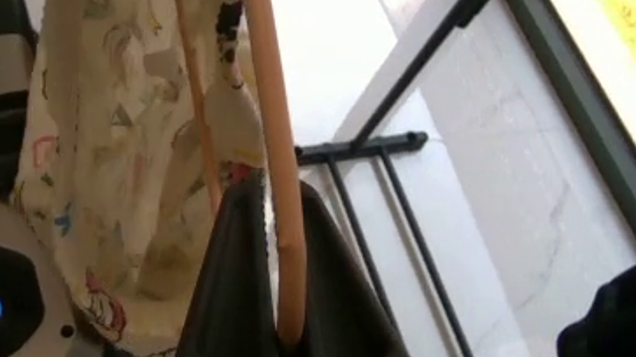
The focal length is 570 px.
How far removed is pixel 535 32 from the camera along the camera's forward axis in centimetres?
151.3

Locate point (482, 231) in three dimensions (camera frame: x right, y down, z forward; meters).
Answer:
(0.334, 0.113, 1.253)

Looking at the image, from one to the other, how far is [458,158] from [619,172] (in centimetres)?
34.4

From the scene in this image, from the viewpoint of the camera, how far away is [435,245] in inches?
47.84

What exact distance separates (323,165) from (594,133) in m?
0.628

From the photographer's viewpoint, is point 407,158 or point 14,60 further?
point 407,158

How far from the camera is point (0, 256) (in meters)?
0.322

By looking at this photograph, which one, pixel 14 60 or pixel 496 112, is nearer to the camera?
pixel 14 60

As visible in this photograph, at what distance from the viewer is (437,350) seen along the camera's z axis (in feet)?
3.701

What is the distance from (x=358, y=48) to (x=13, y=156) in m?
1.062

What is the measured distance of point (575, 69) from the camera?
4.819ft

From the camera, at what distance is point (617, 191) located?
1361mm

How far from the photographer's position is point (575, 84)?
56.94 inches

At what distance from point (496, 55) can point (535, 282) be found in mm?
583

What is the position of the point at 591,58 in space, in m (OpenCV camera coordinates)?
(0.634, -0.282, 1.481)

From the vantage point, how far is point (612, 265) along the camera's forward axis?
1289mm

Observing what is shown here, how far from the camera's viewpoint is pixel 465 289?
118.5 centimetres

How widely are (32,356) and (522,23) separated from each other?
4.885ft

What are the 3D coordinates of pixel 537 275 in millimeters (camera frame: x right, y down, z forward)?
(435, 199, 1234)

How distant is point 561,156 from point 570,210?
0.133 meters
